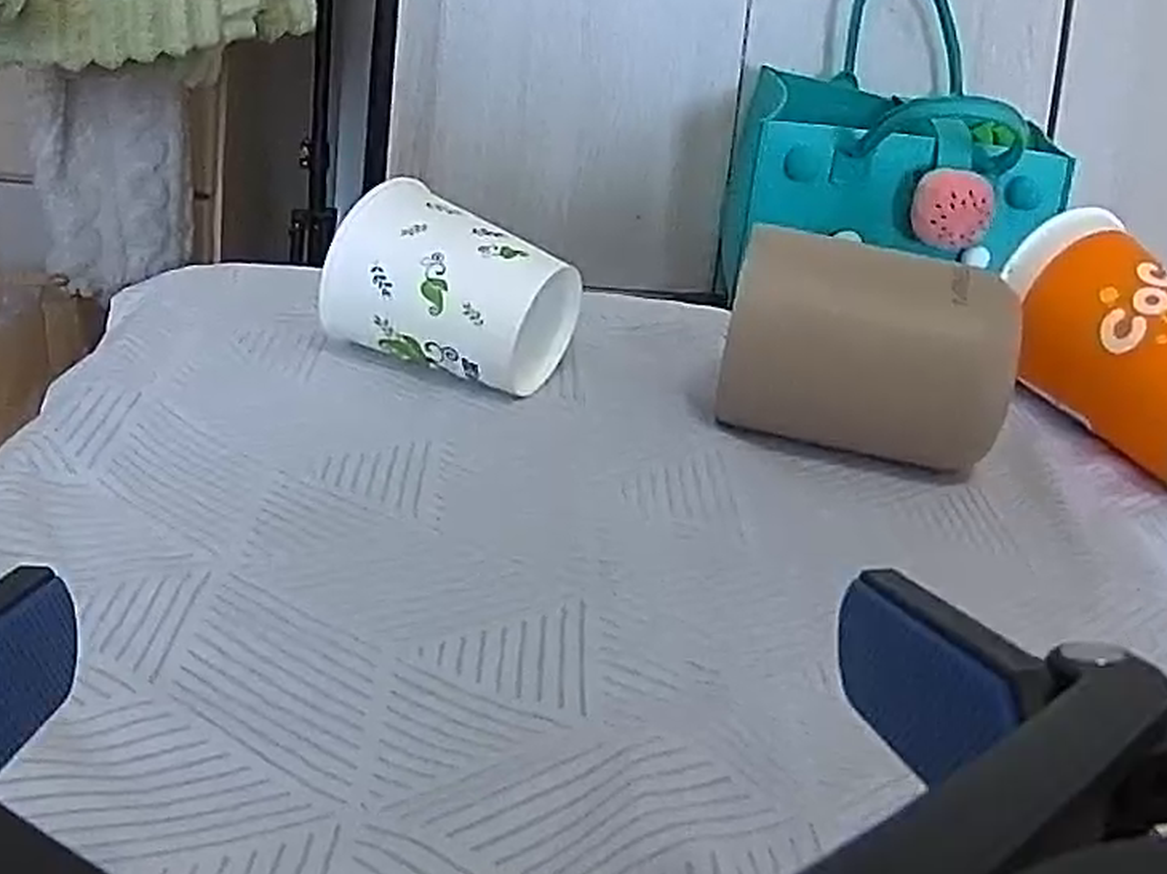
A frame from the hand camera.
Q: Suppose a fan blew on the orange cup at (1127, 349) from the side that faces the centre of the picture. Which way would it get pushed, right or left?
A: right
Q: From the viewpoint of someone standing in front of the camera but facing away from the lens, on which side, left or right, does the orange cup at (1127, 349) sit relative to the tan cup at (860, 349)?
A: right
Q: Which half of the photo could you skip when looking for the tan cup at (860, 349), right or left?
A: left
